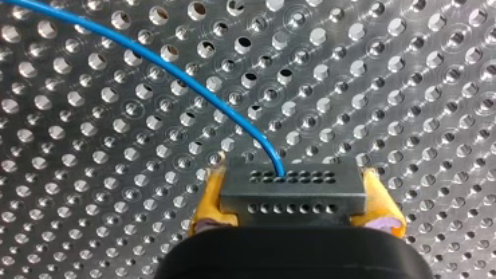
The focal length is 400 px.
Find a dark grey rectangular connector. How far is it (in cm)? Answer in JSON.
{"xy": [313, 197], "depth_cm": 11.4}
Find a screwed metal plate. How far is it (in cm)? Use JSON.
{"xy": [404, 59], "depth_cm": 21.8}
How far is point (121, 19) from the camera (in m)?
0.209
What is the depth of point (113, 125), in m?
0.241
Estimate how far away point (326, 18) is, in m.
0.207
